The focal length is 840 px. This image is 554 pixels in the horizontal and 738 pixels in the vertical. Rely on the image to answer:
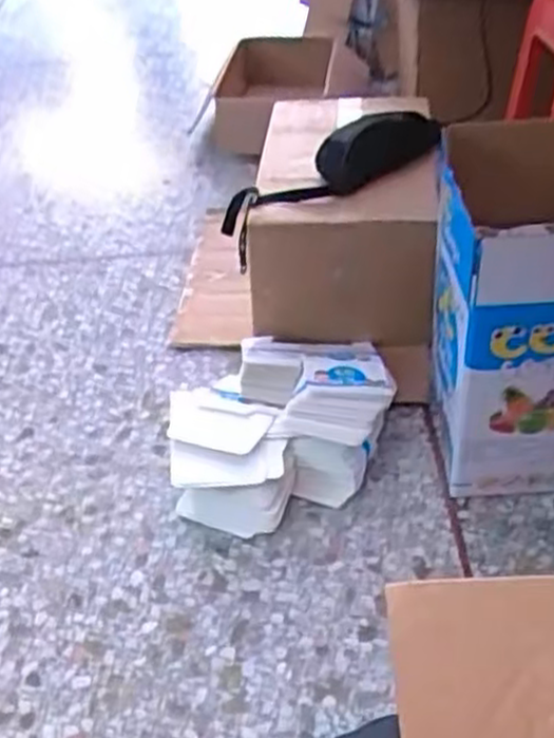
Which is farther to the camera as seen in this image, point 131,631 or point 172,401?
point 172,401

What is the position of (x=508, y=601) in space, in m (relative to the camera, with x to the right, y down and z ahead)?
(0.111, 0.111, 0.396)

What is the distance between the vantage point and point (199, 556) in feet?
4.200

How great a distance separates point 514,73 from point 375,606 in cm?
153.3

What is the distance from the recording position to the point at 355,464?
1302mm

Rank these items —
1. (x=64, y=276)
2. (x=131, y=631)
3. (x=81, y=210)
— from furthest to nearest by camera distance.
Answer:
(x=81, y=210), (x=64, y=276), (x=131, y=631)

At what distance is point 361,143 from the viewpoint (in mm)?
1585

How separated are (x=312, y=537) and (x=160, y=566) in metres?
0.235

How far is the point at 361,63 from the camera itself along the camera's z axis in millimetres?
2463

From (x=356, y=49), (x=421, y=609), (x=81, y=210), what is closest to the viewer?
(x=421, y=609)

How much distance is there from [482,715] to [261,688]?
2.674 ft

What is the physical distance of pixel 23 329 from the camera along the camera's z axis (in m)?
1.726

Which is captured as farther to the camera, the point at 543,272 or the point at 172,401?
the point at 172,401

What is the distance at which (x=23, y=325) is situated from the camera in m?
1.739

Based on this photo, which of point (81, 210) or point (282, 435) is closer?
point (282, 435)

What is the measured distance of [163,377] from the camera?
5.371 ft

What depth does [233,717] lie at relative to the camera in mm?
1088

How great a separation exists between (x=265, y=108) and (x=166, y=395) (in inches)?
33.04

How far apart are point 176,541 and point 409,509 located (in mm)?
371

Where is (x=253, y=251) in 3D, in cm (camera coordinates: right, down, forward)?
(-4.1, -21.1, 153.5)

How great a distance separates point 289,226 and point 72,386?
0.506m

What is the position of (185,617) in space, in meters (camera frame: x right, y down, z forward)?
(-0.132, 0.358, 1.207)

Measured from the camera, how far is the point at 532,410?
119.0cm
